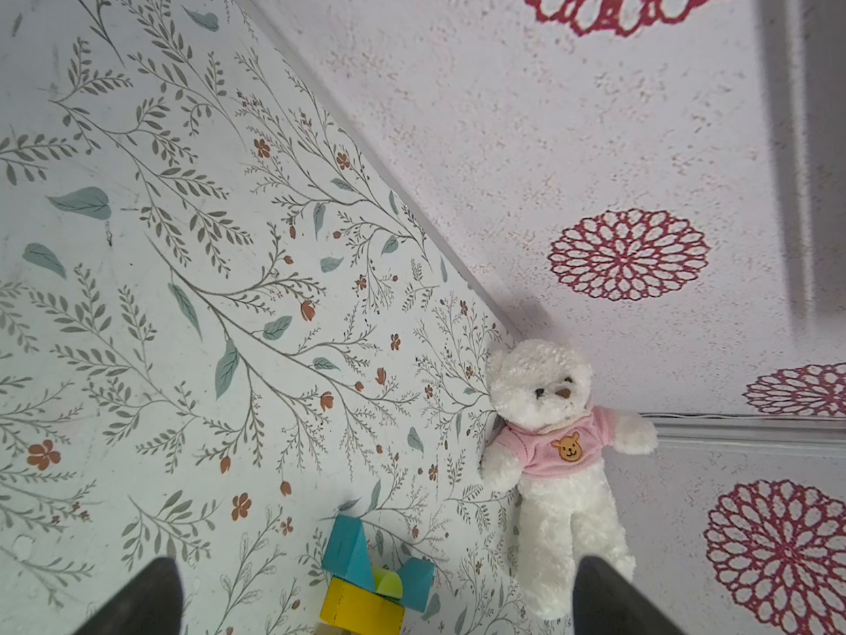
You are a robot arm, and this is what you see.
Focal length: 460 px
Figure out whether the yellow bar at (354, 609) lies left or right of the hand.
left
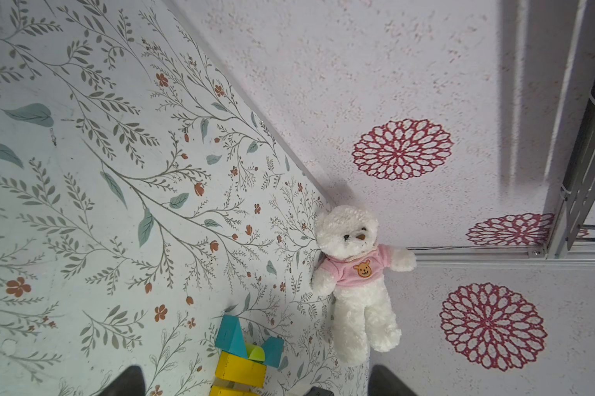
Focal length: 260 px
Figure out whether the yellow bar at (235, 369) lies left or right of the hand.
left
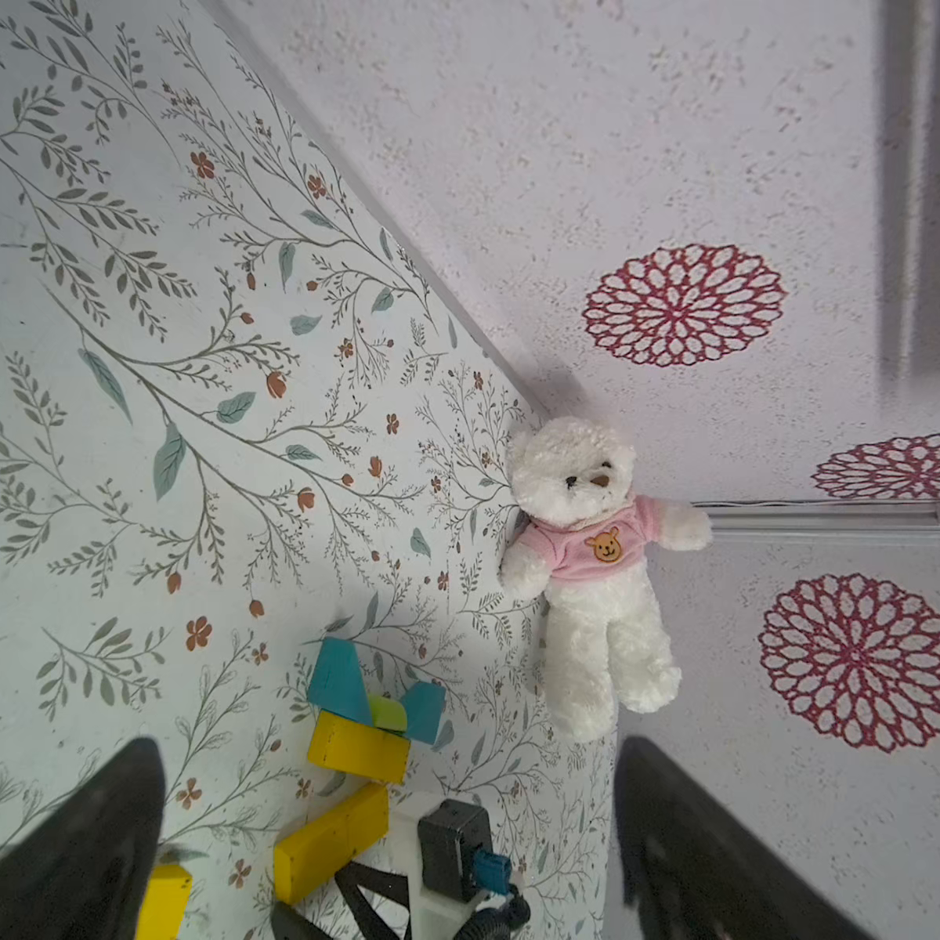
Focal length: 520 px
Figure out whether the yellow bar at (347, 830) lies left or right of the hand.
left
